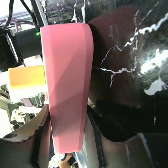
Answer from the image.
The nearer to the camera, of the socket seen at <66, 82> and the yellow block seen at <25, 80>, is the socket.
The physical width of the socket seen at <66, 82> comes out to 2.8 cm.
